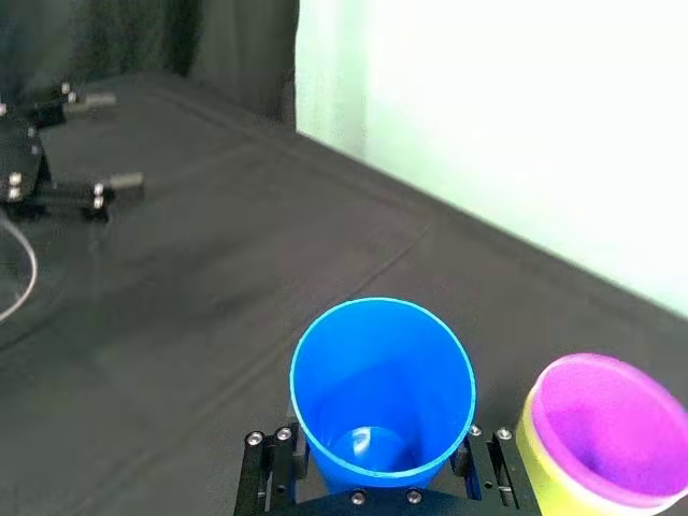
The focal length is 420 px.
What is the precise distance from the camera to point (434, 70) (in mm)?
681

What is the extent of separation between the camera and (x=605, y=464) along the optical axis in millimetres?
210

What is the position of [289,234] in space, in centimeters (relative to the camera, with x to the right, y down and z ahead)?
(-5.6, -2.9, 40.5)

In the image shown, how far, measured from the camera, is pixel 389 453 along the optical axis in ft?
0.615

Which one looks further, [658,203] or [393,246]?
[658,203]

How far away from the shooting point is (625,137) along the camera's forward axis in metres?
0.543

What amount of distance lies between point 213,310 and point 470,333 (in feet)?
0.658

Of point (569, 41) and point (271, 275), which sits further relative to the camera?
point (569, 41)

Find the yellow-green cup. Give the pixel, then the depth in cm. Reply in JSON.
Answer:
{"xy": [543, 485], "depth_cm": 18.1}

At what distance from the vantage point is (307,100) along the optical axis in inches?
36.08

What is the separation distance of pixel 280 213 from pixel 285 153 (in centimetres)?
12.8

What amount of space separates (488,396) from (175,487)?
202mm

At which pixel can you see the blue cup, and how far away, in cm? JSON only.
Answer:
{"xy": [382, 388], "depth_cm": 18.1}

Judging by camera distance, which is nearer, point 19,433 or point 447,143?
point 19,433

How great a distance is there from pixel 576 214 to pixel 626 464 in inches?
20.21

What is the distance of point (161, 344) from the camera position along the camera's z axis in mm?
304

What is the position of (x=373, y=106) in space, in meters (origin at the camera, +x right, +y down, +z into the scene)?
(0.048, -0.300, 0.802)

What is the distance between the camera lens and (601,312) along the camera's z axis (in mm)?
350

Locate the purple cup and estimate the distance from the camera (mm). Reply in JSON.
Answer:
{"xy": [602, 431], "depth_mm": 211}

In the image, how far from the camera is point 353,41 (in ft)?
2.508
